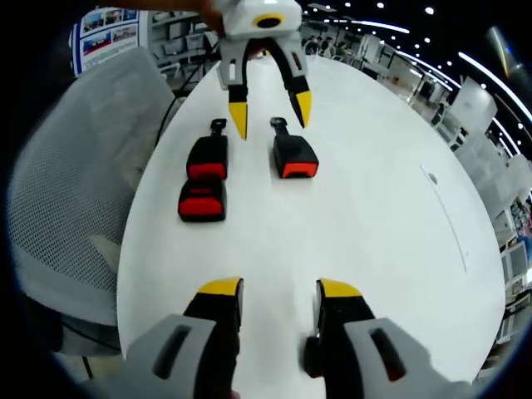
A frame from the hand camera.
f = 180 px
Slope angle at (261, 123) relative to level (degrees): 0 degrees
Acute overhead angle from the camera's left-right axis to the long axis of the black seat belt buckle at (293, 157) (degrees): 81 degrees
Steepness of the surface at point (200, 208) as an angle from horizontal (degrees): 50 degrees
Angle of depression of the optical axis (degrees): 55 degrees
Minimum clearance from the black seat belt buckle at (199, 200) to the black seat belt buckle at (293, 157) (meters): 0.069 m
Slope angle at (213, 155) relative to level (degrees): 6 degrees
